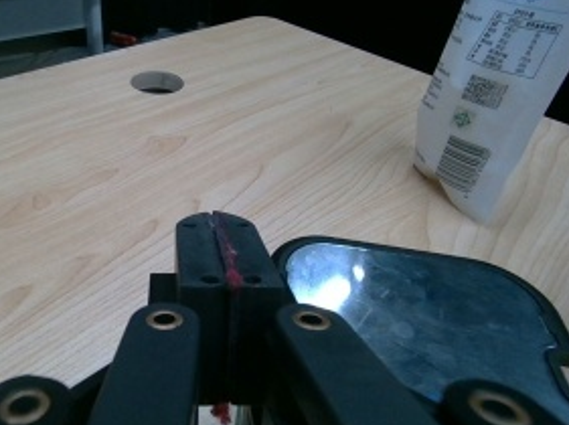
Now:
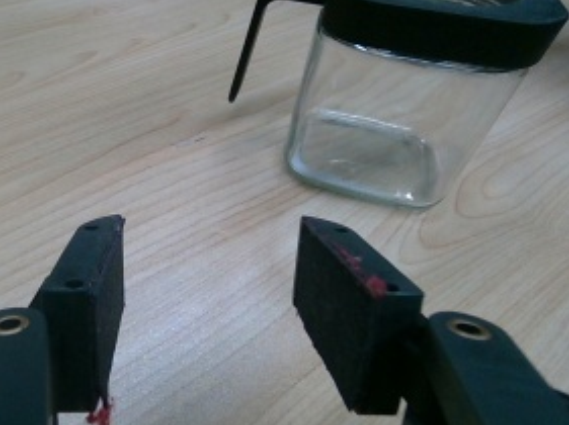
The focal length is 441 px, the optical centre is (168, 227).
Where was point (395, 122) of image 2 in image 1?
out of view
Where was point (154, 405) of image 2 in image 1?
out of view
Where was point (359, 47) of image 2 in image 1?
out of view
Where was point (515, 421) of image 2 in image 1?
on the gripper
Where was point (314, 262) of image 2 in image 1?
on the gripper
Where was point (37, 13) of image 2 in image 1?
out of view
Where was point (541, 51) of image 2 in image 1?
out of view
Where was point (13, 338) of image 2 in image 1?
on the gripper
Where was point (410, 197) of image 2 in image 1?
out of view
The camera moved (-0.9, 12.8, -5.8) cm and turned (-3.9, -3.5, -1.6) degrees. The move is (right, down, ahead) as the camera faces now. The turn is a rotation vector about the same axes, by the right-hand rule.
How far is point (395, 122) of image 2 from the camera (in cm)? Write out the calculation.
Same point in image 1: out of view, so can't triangulate
Estimated depth ≈ 16.5 cm
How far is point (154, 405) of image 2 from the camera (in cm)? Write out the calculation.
Same point in image 1: out of view, so can't triangulate
Estimated depth ≈ 13.1 cm
